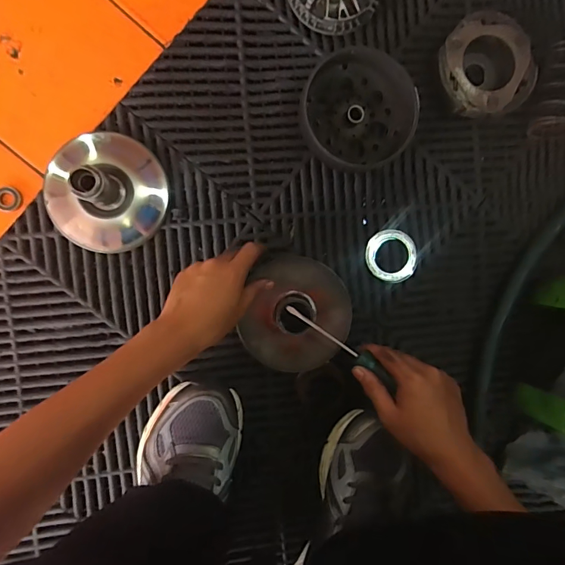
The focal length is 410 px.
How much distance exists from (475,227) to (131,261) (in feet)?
1.397

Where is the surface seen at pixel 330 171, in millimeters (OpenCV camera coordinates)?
(58, -135, 495)

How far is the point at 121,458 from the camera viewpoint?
1.617 ft

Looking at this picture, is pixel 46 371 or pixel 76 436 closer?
pixel 76 436

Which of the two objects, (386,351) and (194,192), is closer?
(386,351)

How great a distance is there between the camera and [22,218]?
460 millimetres

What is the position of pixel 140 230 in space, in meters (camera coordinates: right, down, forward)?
(-0.164, -0.060, 0.474)

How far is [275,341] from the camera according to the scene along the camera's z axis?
1.616 ft

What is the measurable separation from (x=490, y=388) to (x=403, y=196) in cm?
26.5

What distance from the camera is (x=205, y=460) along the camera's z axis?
43.2cm

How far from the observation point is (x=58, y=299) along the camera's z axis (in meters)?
0.474

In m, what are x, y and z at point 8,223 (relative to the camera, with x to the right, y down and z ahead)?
(-0.305, -0.066, 0.458)

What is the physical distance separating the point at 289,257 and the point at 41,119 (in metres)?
0.316

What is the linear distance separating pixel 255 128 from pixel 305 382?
0.313m

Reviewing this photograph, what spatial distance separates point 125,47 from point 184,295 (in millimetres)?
296

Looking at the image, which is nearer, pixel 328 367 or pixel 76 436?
pixel 76 436

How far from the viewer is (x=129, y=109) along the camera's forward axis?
46.4 cm

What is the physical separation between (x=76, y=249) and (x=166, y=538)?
336 mm

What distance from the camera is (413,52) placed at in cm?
49.2

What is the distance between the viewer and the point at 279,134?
1.606ft

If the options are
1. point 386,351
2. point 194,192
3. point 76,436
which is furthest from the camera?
point 194,192

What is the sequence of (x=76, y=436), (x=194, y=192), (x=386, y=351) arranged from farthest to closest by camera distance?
(x=194, y=192)
(x=386, y=351)
(x=76, y=436)

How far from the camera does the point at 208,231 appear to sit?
1.599 ft
